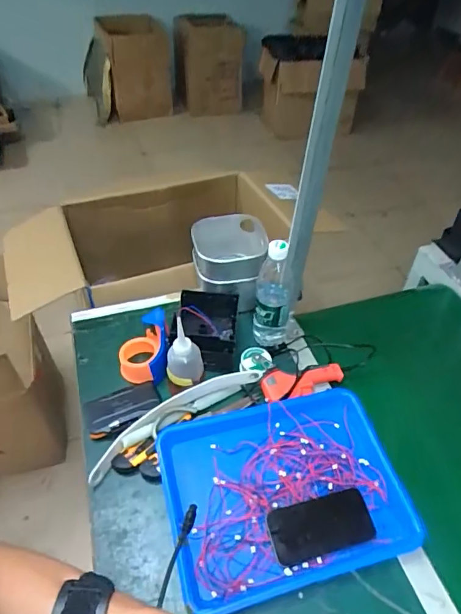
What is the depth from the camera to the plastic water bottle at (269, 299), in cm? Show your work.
Opposite edges: (274, 239), (269, 347)
Real span across the line of sight ~ 19.7 cm
Apparent span = sqrt((274 - 269)**2 + (347 - 239)**2) = 108 px
Focal length ~ 450 px
Distance = focal length * real span / apparent span = 450 * 19.7 / 108 = 82.1 cm
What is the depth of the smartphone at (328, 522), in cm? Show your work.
Opposite edges: (271, 542), (368, 510)
Real span across the line of sight ~ 14.2 cm
Apparent span = sqrt((368 - 271)**2 + (542 - 510)**2) = 102 px
Distance = focal length * real span / apparent span = 450 * 14.2 / 102 = 62.6 cm
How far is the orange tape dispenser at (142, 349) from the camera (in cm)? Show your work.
Opposite edges: (157, 307), (157, 383)
Real span across the line of sight ~ 14.1 cm
Apparent span = 383 - 307 = 76 px
Distance = focal length * real span / apparent span = 450 * 14.1 / 76 = 83.5 cm
